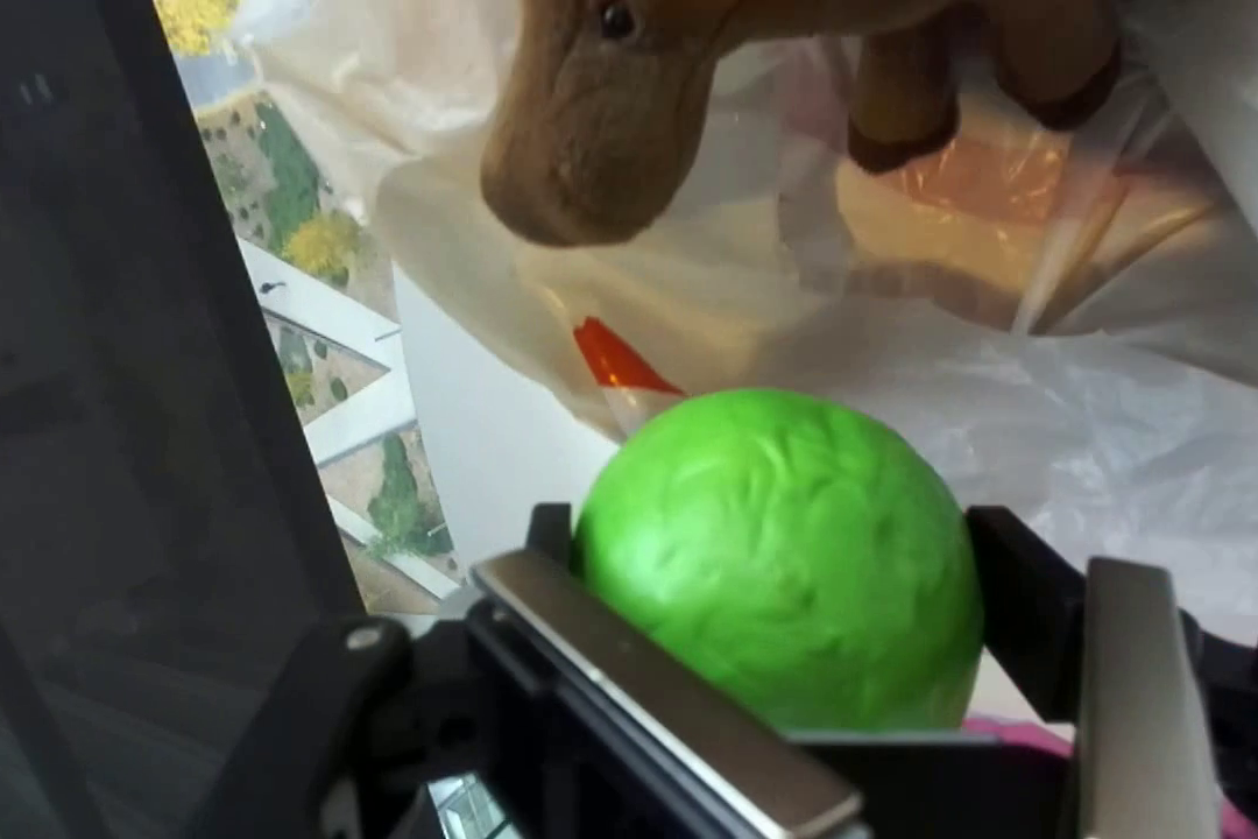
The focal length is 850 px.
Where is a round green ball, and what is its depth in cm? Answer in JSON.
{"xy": [784, 558], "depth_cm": 12.3}
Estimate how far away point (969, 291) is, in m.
0.28
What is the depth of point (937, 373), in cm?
26.3
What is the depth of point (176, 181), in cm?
93.4
